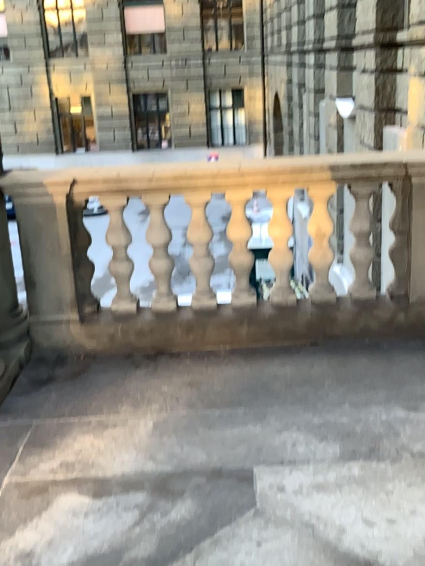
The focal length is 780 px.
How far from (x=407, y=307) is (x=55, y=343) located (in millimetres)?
1964

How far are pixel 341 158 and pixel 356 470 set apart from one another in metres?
1.81

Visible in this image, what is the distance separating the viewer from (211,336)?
429cm

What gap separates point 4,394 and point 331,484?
1.76m

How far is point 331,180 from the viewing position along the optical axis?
162 inches

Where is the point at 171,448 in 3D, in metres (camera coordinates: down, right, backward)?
(0.69, -0.17, -3.24)

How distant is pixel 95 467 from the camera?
3.12 meters

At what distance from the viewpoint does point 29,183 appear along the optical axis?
4.14 metres

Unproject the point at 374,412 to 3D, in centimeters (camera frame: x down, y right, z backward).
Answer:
(58, 73, -345)

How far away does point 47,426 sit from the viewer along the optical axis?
11.5 ft

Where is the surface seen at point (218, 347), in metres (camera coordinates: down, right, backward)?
(0.35, 0.03, -4.29)

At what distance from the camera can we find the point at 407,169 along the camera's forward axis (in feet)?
13.1

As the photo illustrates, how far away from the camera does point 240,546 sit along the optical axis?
2.57 m

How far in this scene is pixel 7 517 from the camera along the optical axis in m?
2.80

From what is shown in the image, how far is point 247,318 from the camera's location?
169 inches

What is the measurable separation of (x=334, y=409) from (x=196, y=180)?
146 centimetres
